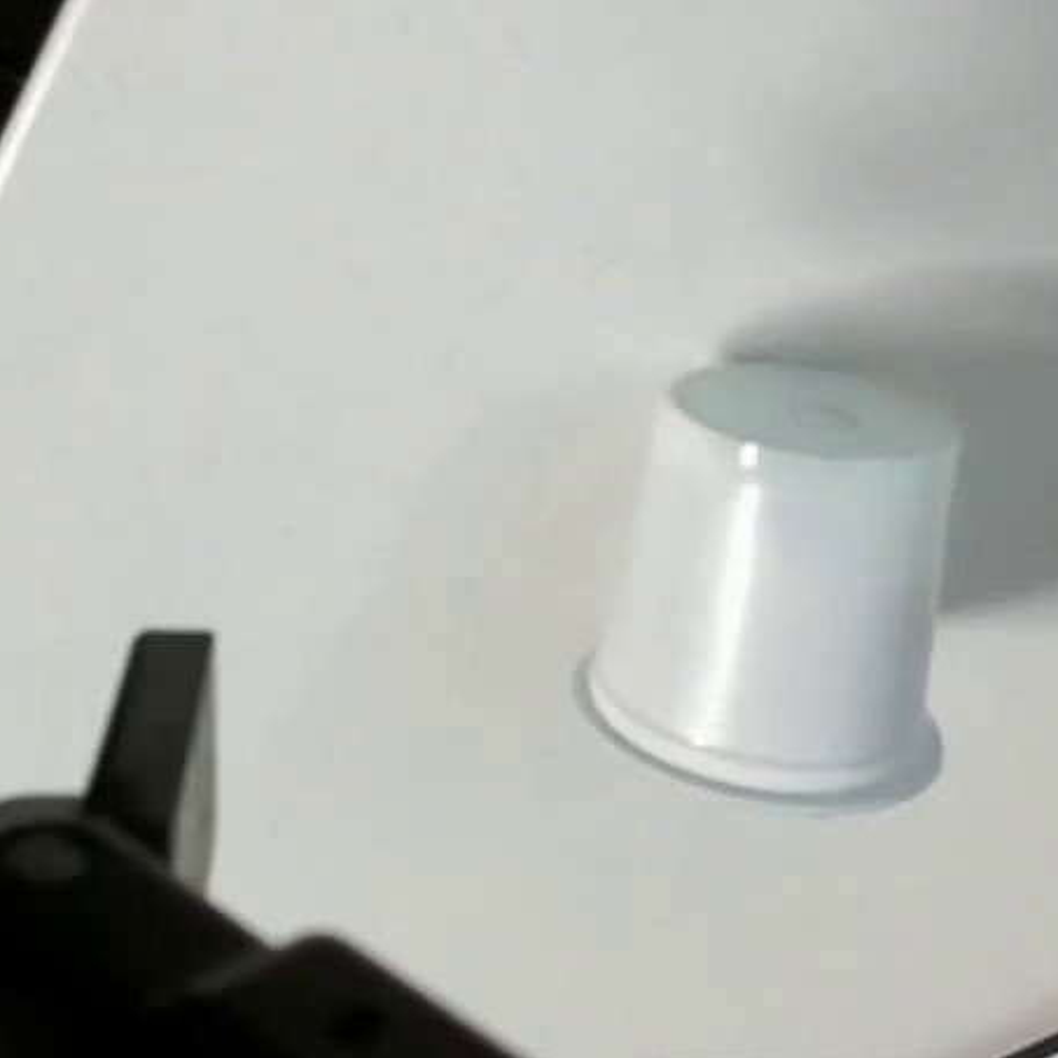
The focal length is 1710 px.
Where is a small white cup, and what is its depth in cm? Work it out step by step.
Position in the image: (755, 676)
Edge pixels: (757, 794), (783, 365)
Apparent size = √((783 − 757)² + (794 − 365)²) = 430 px
Real size ≈ 5.8 cm
Depth = focal length × real size / apparent size = 1710 × 5.8 / 430 = 23.1 cm
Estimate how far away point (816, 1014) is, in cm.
30.8
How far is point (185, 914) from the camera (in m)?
0.110
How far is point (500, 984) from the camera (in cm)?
30.2
